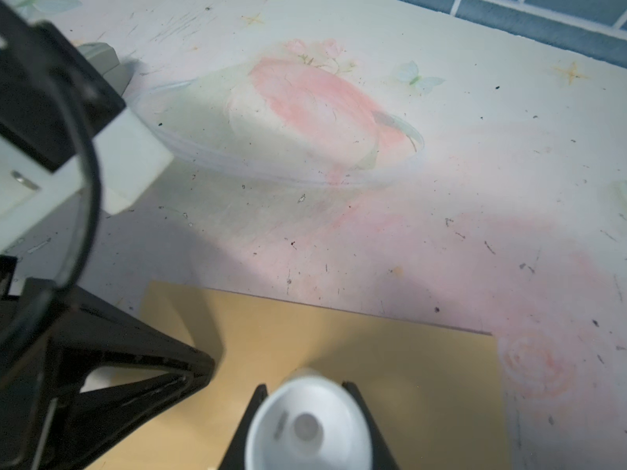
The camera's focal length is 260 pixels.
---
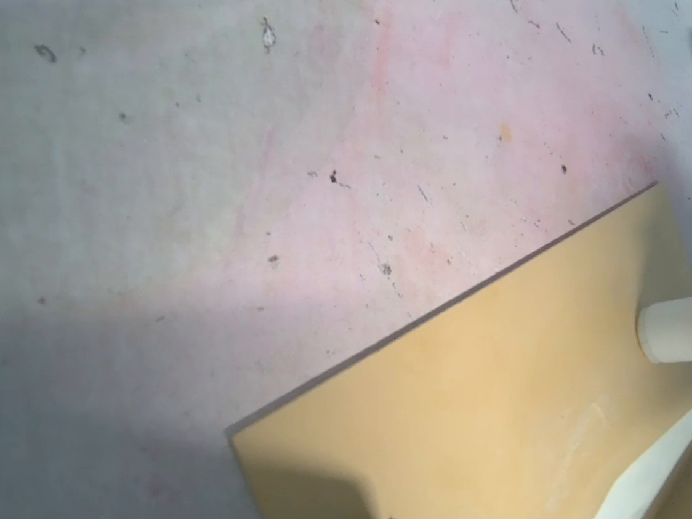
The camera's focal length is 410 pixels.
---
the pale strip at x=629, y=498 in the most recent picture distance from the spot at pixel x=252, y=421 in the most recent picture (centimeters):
14.4
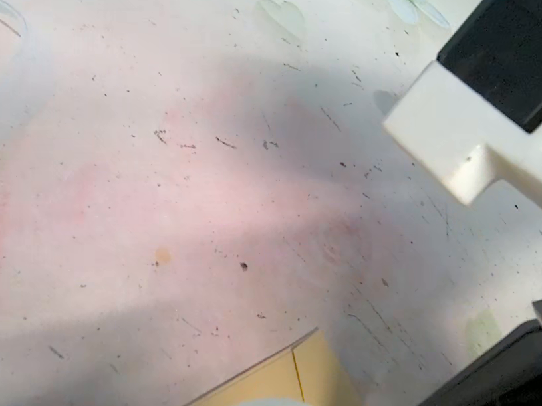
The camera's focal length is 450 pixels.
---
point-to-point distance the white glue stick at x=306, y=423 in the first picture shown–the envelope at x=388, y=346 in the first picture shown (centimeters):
9.9
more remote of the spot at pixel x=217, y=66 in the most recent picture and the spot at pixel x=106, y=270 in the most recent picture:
spot at pixel x=217, y=66 in the most recent picture
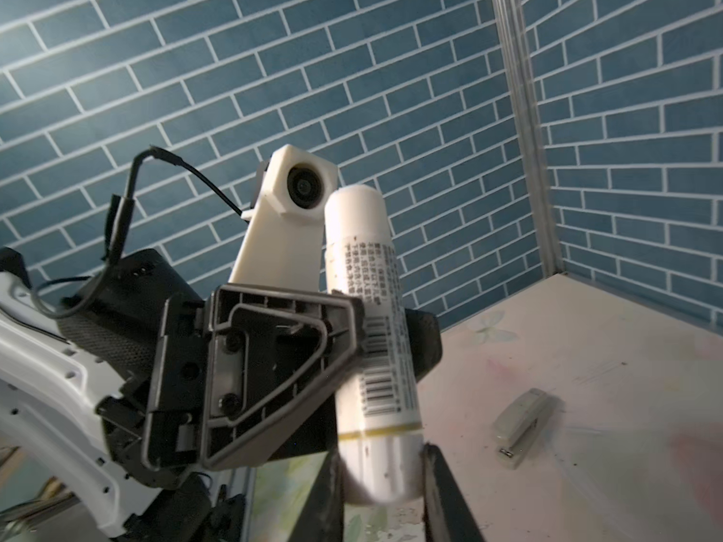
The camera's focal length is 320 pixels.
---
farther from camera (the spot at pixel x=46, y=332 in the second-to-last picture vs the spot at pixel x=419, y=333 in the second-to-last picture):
spot at pixel x=419, y=333 in the second-to-last picture
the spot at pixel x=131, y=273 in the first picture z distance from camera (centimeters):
17.6
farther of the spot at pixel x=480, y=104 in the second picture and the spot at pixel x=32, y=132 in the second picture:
spot at pixel x=480, y=104 in the second picture
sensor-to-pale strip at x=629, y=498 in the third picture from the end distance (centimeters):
13.8
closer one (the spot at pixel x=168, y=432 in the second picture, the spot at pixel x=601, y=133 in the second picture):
spot at pixel x=168, y=432 in the second picture
